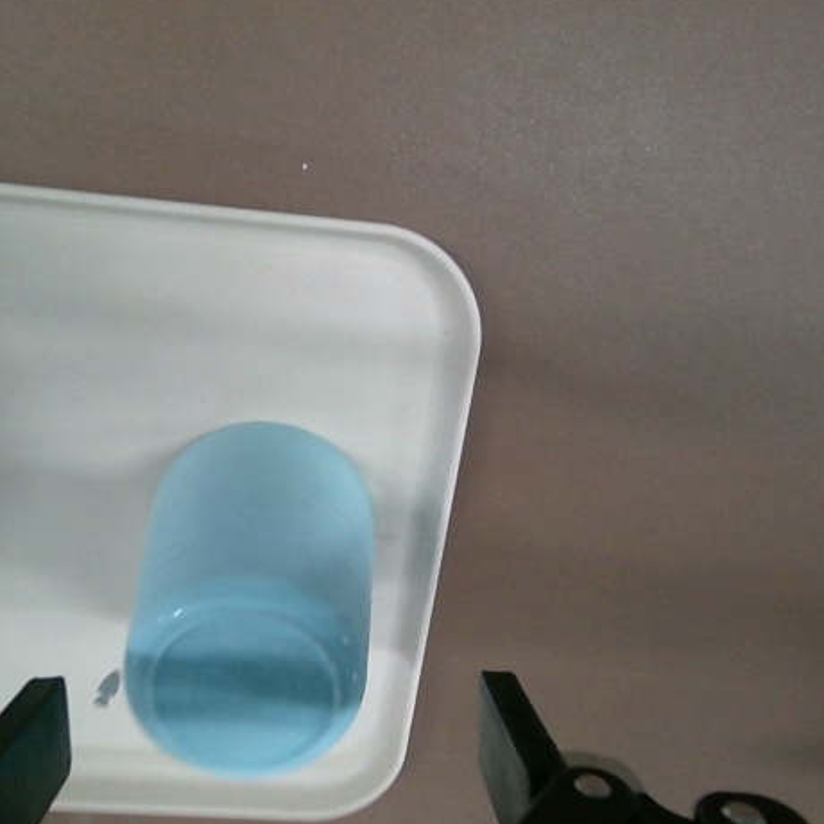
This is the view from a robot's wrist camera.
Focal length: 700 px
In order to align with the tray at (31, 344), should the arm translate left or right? left
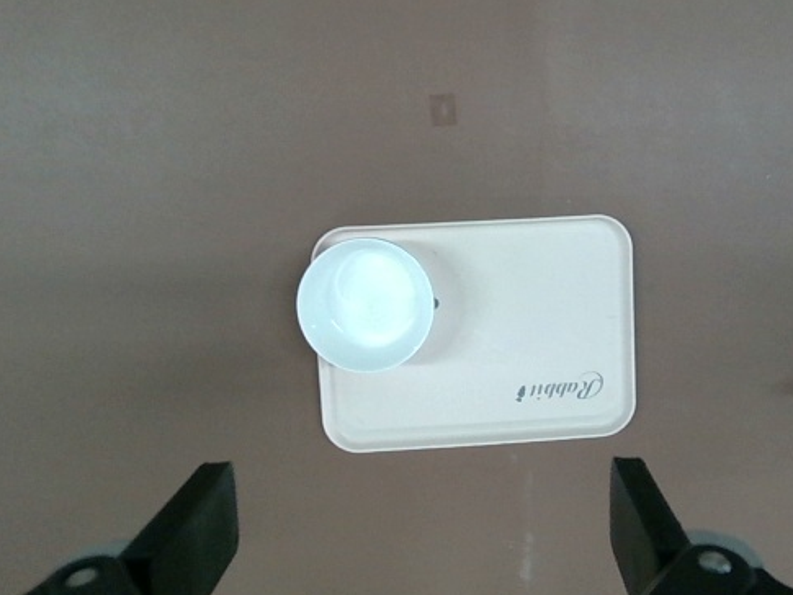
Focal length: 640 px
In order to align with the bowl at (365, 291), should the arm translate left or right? left
